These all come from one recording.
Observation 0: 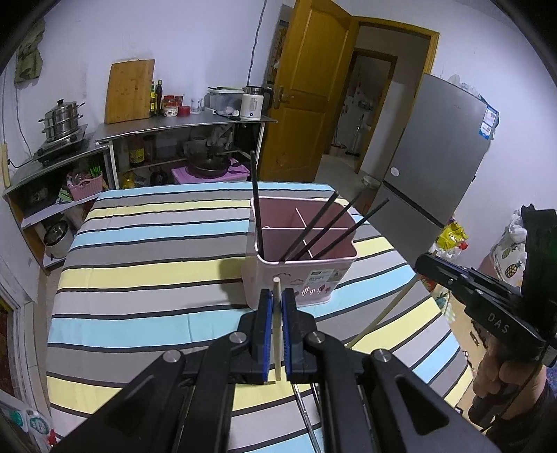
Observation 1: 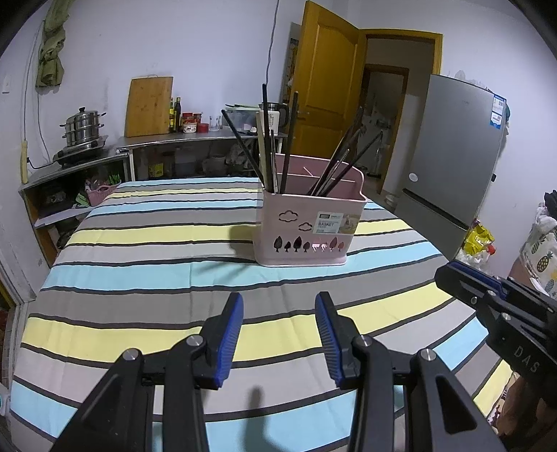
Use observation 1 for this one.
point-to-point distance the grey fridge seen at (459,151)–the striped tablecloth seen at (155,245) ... 134 cm
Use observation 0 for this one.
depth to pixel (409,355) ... 28 cm
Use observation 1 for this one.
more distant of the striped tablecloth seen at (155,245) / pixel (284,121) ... pixel (284,121)
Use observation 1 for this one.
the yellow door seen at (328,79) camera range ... 156 cm
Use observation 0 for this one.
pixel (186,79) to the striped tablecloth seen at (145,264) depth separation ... 81 cm
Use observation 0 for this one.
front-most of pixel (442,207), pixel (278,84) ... pixel (442,207)
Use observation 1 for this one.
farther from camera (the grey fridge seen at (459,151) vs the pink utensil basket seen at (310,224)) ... the grey fridge
